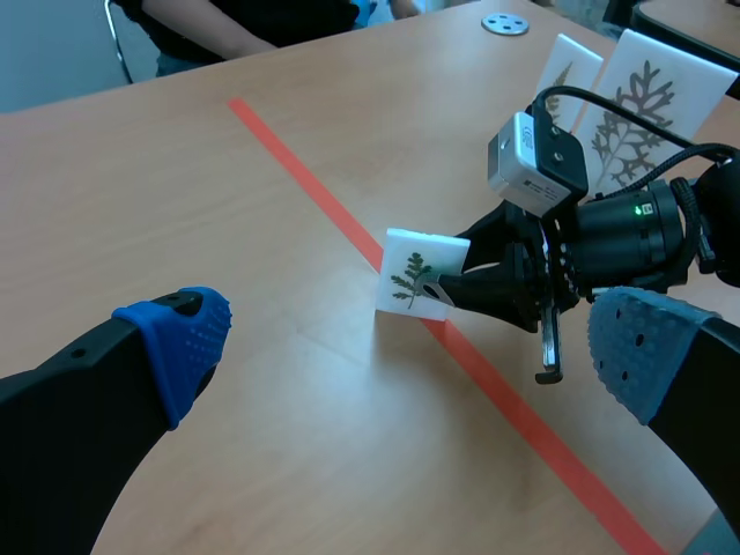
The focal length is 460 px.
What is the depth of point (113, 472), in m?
0.08
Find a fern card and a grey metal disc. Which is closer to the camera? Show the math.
Fern card: pixel (672, 87), depth: about 37.2 cm
Grey metal disc: pixel (502, 23), depth: about 73.0 cm
Comparison: 37.2 < 73.0
Answer: fern card
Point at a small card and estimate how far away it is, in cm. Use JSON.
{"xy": [414, 254], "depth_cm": 30.9}
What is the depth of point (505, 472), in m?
0.29
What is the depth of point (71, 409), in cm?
6.8
